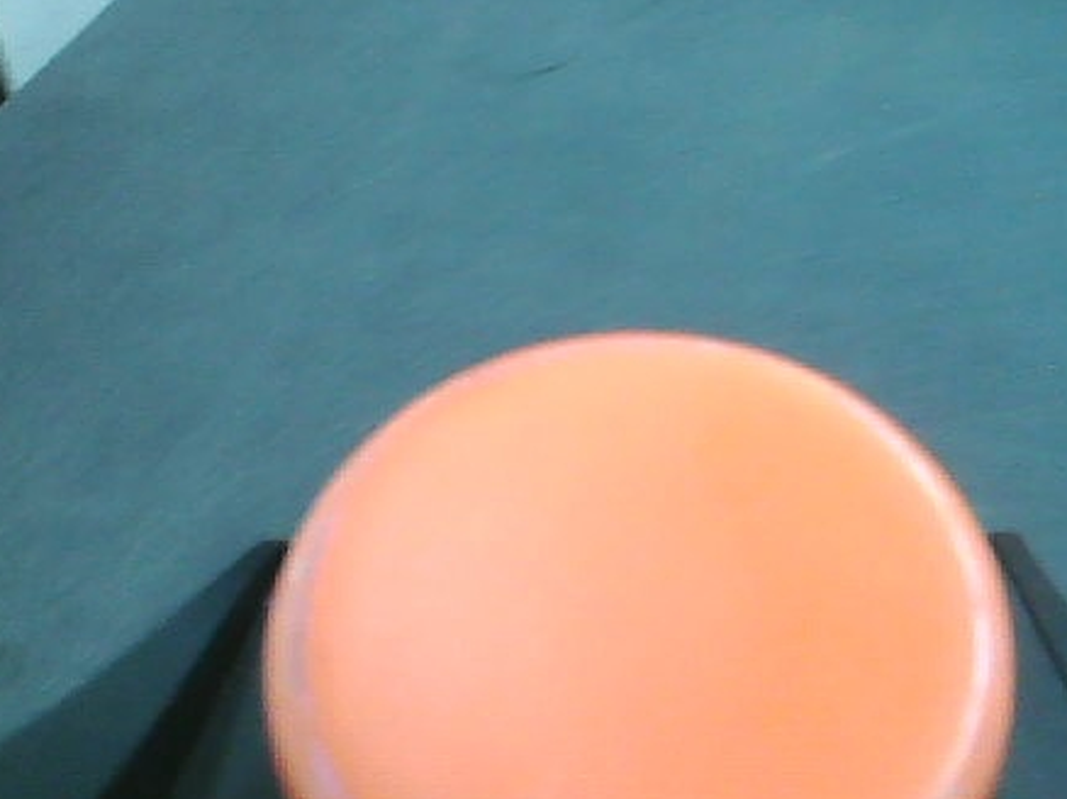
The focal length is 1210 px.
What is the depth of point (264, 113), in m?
0.420
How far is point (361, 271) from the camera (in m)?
0.353
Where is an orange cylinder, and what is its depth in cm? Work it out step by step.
Pixel: (637, 632)
Edges: (271, 622), (1007, 622)
Apparent size = 1007 - 271 = 736 px
Physical size ≈ 5.0 cm
Distance from the camera = focal length × physical size / apparent size = 1210 × 5.0 / 736 = 8.2 cm
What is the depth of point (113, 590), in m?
0.269
